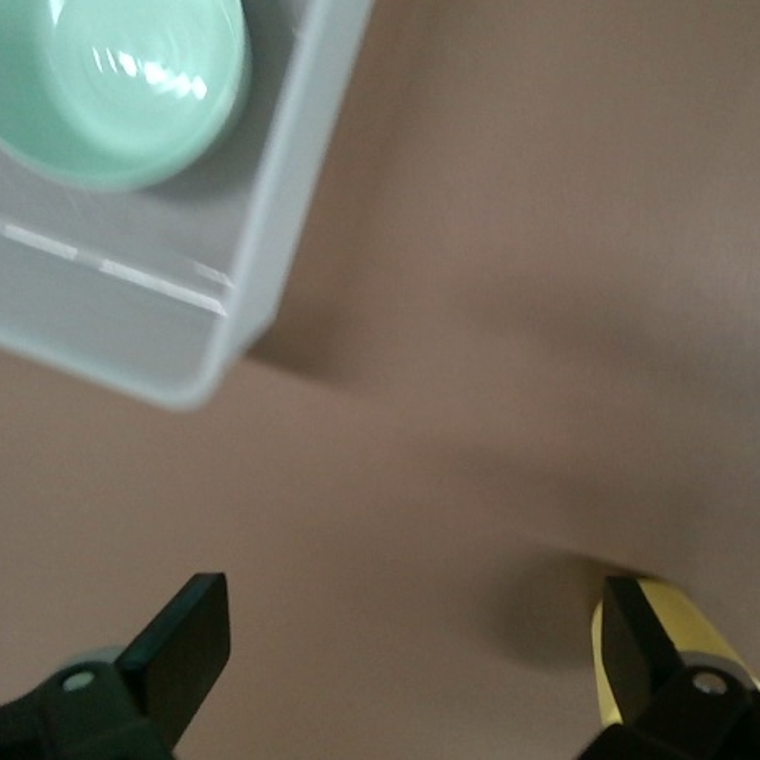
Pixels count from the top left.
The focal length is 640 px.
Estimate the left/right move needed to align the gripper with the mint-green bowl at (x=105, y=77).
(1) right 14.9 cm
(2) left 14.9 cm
(2) left 14.9 cm

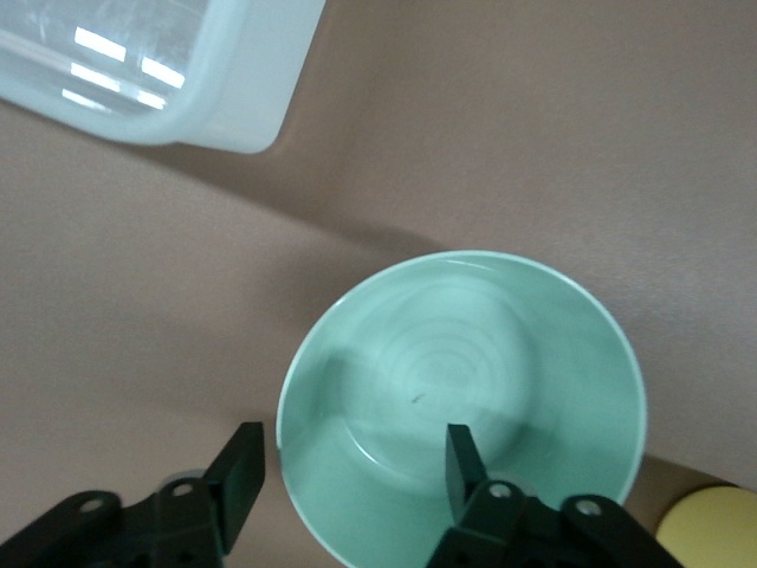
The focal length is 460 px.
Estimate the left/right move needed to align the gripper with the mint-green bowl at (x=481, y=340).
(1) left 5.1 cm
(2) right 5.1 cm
(2) right 5.1 cm

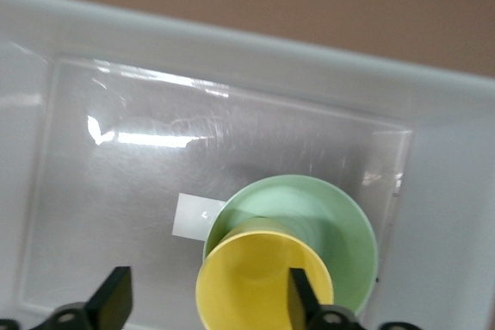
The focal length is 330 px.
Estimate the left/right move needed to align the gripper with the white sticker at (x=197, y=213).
left 1.6 cm

